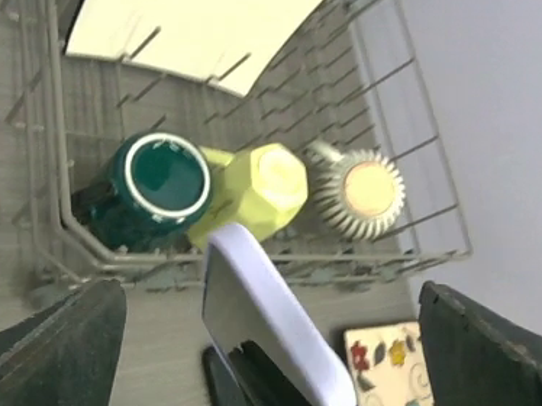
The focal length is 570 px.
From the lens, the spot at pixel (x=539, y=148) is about 72.9 cm away.
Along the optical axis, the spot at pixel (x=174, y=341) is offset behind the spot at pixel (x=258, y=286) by 35.6 cm.
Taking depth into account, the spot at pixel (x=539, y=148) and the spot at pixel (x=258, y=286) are 65.7 cm apart.
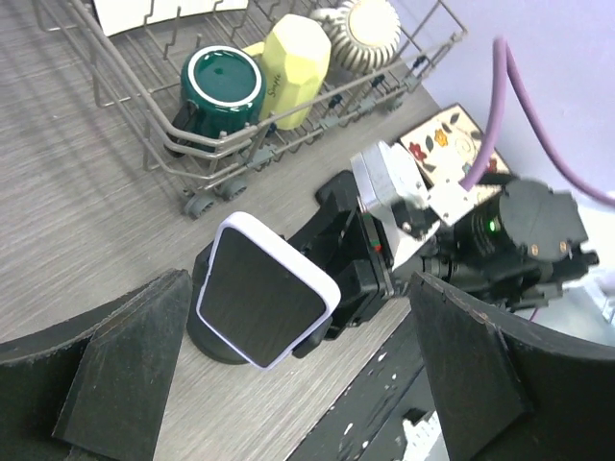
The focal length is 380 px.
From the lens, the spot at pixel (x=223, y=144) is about 29.7 cm away.
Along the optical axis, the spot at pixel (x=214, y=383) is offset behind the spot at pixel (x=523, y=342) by 29.9 cm.
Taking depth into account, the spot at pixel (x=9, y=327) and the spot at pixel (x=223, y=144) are 24.5 cm apart.
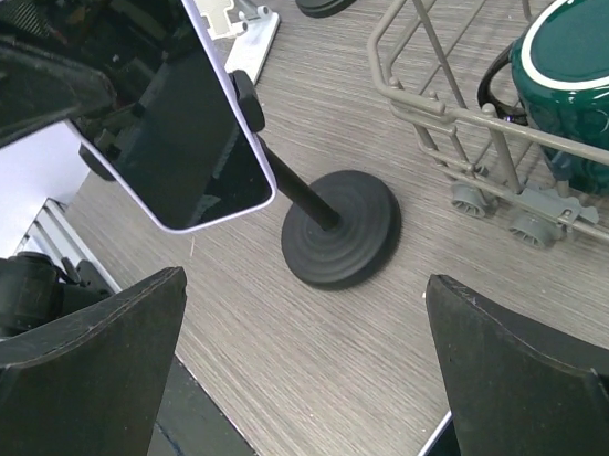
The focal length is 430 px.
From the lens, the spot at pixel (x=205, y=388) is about 42.0 cm away.
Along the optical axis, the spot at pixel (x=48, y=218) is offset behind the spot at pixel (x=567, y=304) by 44.3 cm.
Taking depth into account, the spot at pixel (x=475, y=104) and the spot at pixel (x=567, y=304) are 17.7 cm apart.
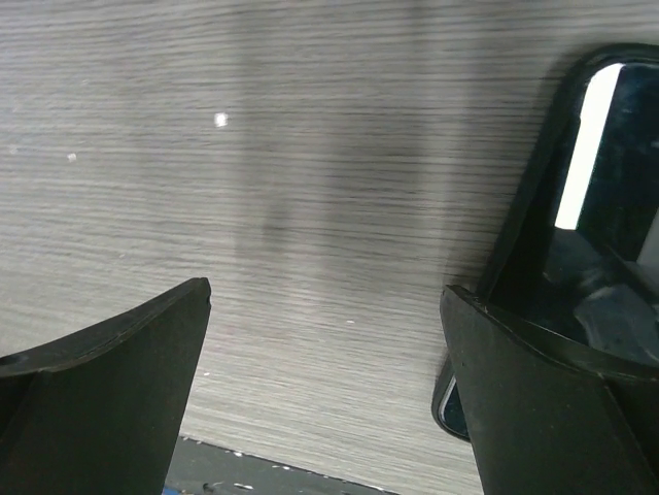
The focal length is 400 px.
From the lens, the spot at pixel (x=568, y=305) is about 13.6 cm away.
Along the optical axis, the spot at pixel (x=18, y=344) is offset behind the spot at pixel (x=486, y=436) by 15.0 cm.
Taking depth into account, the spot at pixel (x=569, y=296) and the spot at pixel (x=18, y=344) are 31.1 cm apart.
